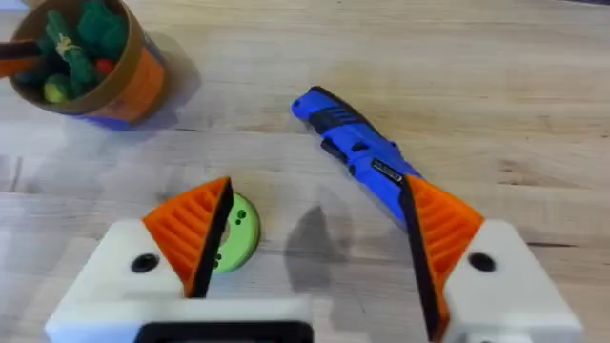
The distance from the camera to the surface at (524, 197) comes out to 354 mm.
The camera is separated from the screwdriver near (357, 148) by 350 mm.
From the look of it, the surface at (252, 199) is 389 mm from the camera.
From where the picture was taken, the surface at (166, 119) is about 427 mm away.
